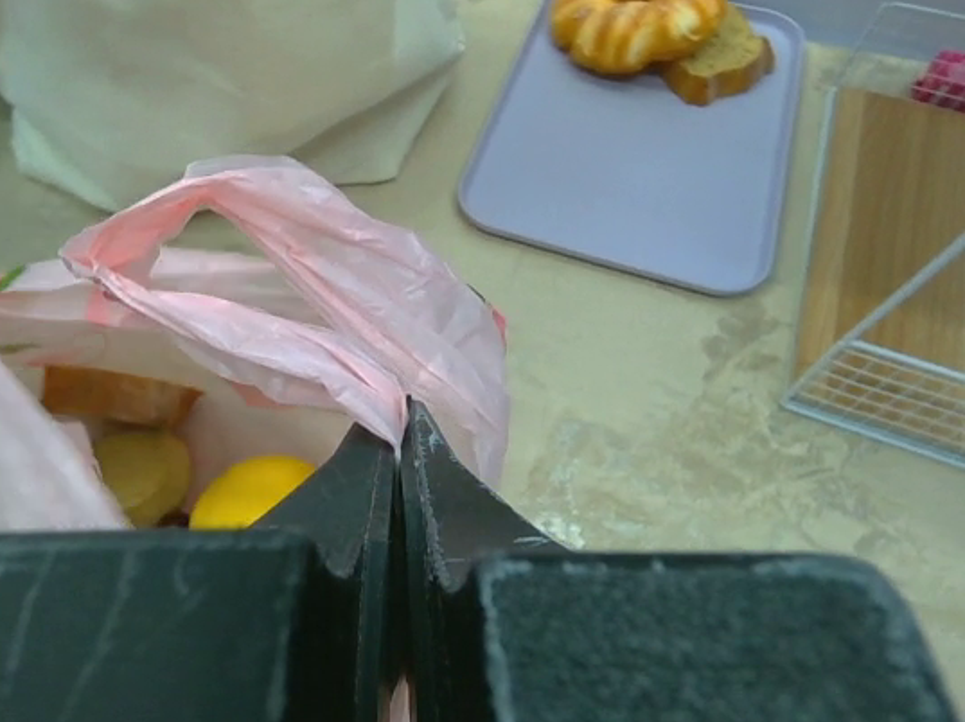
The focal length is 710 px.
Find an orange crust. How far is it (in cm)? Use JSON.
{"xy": [699, 90], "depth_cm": 55.3}
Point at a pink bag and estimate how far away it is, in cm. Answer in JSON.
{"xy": [223, 324], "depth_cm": 13.9}
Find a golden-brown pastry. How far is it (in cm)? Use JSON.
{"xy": [638, 4], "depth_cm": 54.3}
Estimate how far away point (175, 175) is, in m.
0.448
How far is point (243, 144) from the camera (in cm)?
42.0
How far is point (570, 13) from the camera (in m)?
0.574
